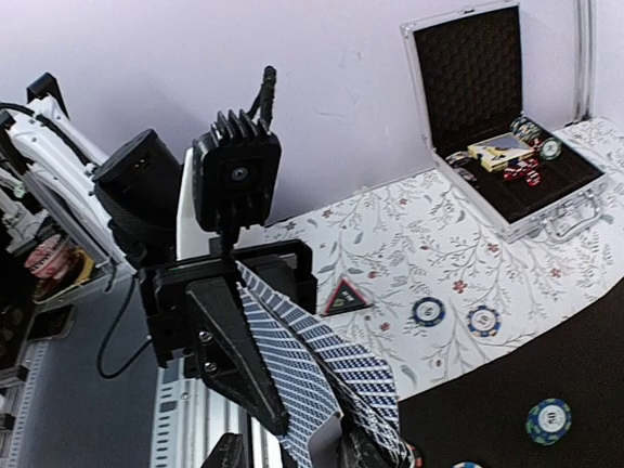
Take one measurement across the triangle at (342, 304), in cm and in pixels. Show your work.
Real span ≈ 4.5 cm
Edges: (332, 315), (357, 290)
Span in the image = √((357 − 332)² + (315 − 290)²) = 35 px
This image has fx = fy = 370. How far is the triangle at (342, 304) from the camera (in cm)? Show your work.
Distance = focal length × real span / span in the image = 370 × 4.5 / 35 = 47.6 cm
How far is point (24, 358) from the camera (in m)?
0.653
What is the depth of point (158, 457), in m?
0.399
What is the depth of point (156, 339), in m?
0.192
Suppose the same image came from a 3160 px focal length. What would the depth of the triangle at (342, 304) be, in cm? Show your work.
Distance = focal length × real span / span in the image = 3160 × 4.5 / 35 = 406.3 cm
